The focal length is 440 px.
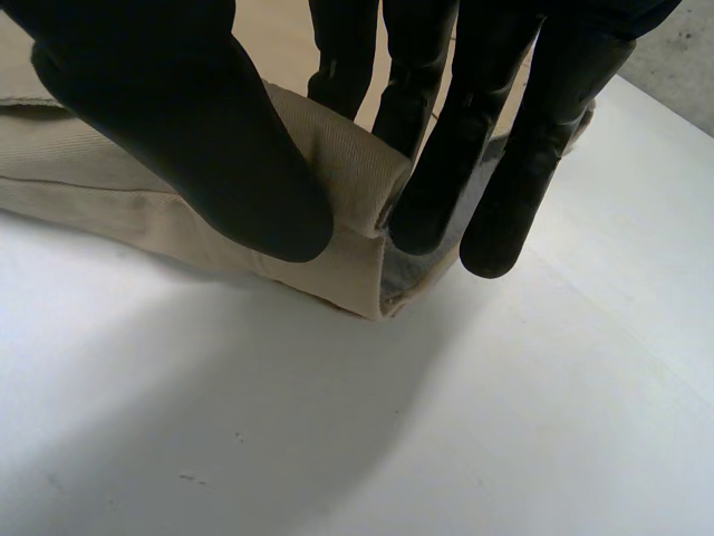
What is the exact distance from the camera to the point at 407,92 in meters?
0.147

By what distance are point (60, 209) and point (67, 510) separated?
9.4 centimetres

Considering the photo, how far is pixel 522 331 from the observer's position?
0.199m

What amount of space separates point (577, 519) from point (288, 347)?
116 mm

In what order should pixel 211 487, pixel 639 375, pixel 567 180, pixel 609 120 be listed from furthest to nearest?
pixel 609 120
pixel 567 180
pixel 639 375
pixel 211 487

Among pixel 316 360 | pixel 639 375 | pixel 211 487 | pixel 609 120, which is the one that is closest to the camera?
pixel 211 487

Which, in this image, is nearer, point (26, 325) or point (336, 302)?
point (26, 325)

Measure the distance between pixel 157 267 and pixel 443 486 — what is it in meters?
0.121

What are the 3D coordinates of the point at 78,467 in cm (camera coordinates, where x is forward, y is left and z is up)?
(11.0, 7.0, -5.2)

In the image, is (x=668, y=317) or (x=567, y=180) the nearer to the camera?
(x=668, y=317)

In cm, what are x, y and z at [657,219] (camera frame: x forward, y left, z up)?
(32.9, -23.0, 3.4)

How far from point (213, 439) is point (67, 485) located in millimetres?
36

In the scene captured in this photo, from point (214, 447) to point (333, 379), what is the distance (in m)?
0.043

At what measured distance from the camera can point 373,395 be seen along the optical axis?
0.497ft

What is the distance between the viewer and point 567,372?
0.192 meters

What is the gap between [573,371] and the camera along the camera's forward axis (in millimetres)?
194

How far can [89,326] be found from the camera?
5.23 inches

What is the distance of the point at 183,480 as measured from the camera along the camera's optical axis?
0.383 ft

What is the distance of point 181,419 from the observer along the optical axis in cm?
12.6

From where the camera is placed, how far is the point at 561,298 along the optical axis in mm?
224

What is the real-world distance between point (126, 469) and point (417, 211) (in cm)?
10.6

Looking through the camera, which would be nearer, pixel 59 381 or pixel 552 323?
pixel 59 381

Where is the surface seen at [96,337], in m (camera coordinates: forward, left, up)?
(0.132, 0.077, -0.022)
